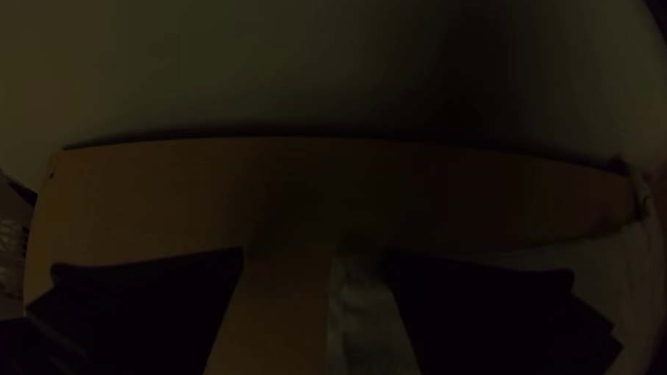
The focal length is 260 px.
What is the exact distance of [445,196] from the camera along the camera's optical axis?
0.139 m

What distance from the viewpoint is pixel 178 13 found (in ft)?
0.272

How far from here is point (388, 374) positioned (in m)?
0.092

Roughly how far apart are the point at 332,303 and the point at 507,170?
0.145m

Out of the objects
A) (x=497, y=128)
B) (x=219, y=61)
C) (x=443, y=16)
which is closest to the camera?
(x=443, y=16)

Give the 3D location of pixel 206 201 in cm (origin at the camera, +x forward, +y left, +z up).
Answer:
(13.3, 7.2, -0.8)

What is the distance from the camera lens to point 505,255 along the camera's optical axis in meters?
0.125

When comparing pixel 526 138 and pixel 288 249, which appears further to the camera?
pixel 526 138

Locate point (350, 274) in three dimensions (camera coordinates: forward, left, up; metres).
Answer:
(0.119, -0.009, -0.043)

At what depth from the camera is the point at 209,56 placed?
0.111m

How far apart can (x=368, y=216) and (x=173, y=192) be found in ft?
0.383

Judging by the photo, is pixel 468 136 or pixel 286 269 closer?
pixel 286 269

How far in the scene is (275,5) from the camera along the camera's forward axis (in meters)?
0.090

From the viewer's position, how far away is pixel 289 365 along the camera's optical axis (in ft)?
0.332

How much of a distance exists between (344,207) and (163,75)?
13.2 centimetres

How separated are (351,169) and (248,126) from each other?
0.248 ft

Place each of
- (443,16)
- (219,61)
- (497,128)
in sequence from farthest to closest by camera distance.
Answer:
(497,128) > (219,61) > (443,16)

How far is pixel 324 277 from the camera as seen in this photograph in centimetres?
12.0

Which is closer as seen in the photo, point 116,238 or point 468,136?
point 116,238

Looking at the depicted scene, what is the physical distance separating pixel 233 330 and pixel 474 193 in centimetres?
15.6

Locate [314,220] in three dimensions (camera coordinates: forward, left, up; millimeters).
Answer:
(132, 10, -17)

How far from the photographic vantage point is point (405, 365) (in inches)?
3.68

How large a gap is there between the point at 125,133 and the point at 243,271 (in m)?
0.155
